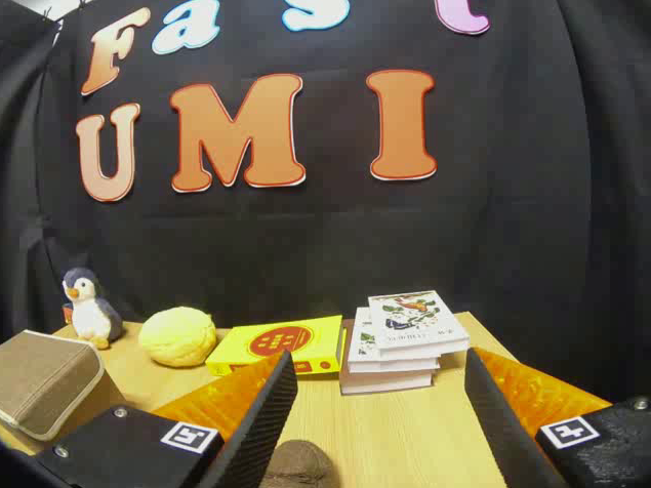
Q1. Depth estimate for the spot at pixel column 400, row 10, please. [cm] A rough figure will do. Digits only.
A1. 67

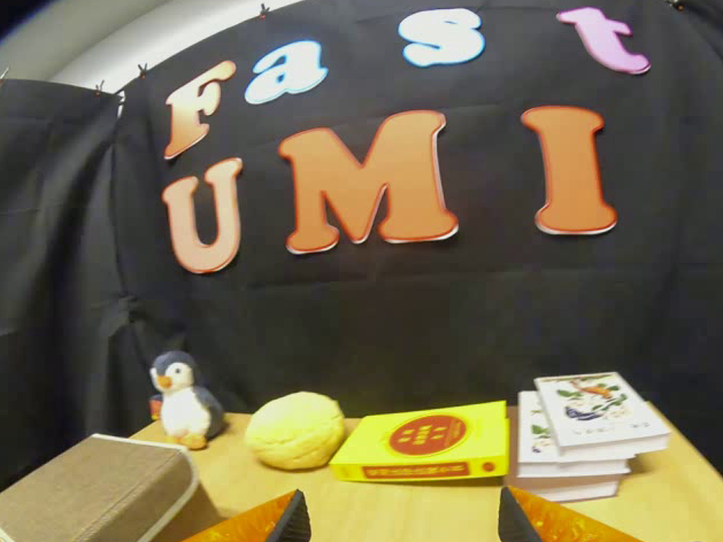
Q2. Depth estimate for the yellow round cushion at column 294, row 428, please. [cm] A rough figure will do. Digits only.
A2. 53

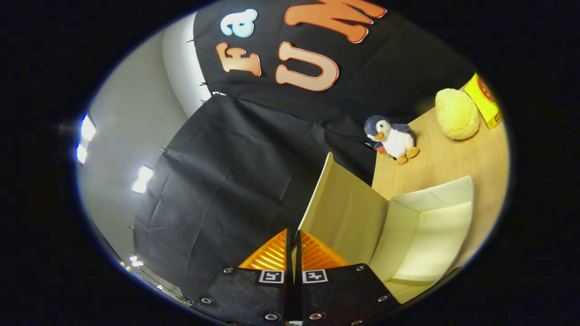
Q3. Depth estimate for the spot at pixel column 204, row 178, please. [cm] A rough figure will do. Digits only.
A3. 77

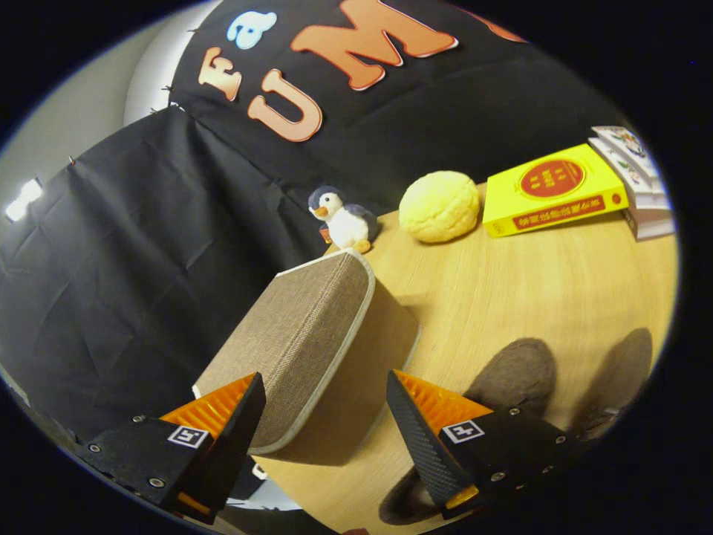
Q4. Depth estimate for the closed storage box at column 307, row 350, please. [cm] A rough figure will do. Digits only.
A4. 20

